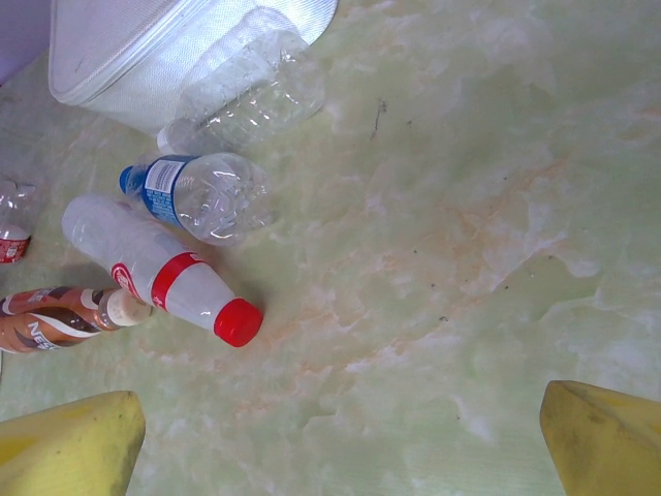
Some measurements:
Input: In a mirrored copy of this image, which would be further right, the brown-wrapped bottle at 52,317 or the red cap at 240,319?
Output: the brown-wrapped bottle
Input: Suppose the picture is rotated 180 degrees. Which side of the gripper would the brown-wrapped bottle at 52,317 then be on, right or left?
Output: right
